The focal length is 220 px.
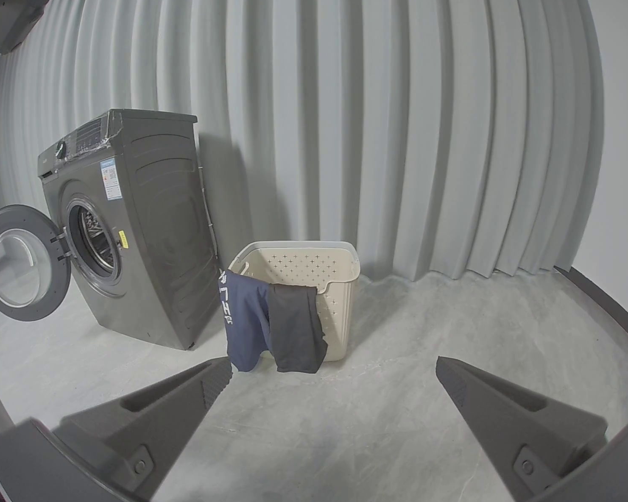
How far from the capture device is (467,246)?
99.5 cm

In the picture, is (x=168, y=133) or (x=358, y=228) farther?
(x=358, y=228)

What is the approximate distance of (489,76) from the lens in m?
0.610

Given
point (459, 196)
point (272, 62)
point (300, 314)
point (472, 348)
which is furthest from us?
point (459, 196)

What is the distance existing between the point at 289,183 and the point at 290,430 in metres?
0.943

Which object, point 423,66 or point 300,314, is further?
point 423,66

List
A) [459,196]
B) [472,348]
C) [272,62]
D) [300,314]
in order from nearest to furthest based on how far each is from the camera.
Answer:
[300,314] < [472,348] < [272,62] < [459,196]

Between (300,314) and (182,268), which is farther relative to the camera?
(182,268)

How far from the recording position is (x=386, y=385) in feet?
2.024

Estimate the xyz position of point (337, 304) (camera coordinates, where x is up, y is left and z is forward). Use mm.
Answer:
(-149, -64, 598)

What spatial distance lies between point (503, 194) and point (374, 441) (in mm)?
1196

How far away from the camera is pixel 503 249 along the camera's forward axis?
3.367ft

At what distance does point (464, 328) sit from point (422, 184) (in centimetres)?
66.6

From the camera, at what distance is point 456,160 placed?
87.0cm

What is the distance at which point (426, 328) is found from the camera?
2.695 feet

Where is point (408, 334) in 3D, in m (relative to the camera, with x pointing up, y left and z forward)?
(-0.337, -0.375, 0.800)

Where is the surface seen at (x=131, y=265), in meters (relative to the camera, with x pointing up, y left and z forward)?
(-0.047, 0.573, 0.579)

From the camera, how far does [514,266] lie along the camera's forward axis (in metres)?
1.019

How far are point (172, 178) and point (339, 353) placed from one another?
822 mm

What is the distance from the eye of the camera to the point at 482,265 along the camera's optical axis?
1.062 metres

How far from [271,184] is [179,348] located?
815 millimetres

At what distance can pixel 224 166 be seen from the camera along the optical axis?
0.982 m

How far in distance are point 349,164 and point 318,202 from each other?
0.771ft
